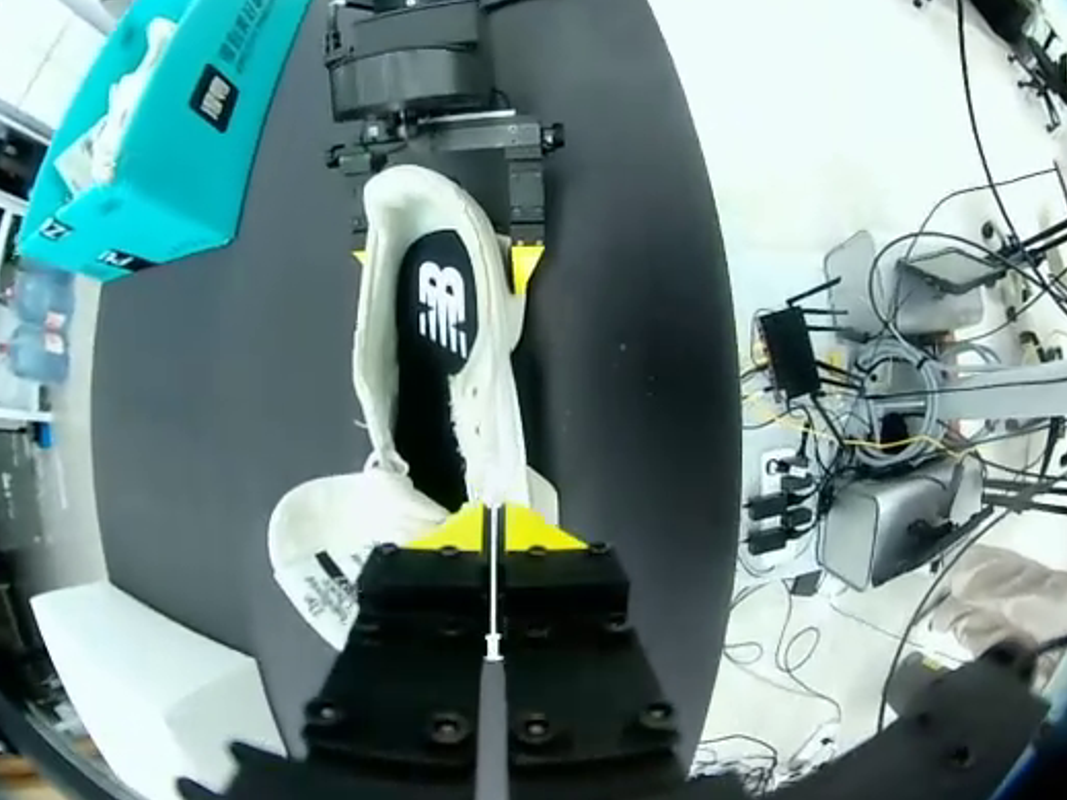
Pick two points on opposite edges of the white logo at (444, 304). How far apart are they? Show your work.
Physical size ~ 4.5 cm
Endpoints: (444, 268), (444, 344)
Size in the image = 344 - 268 = 76 px
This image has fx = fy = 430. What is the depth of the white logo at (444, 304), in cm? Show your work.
Depth = focal length * physical size / size in the image = 430 * 4.5 / 76 = 25.5 cm
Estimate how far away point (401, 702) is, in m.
0.051
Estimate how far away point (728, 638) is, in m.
0.845
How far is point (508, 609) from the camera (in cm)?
7.6
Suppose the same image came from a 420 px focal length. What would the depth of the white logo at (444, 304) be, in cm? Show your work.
Depth = focal length * physical size / size in the image = 420 * 4.5 / 76 = 24.9 cm
